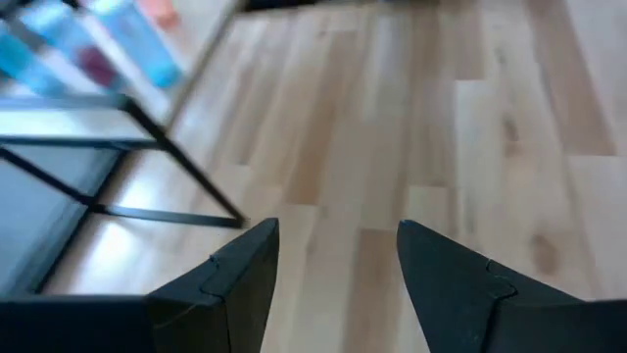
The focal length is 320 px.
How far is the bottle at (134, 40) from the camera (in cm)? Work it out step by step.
True size ≈ 2.4 cm
Edge pixels: (124, 49), (152, 27)
Size in the image = √((152 − 124)² + (49 − 27)²) = 36 px
Distance from the camera = focal length × true size / size in the image = 320 × 2.4 / 36 = 21.3 cm
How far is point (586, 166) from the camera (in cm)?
27.8
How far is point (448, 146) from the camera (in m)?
0.320
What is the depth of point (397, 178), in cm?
31.3
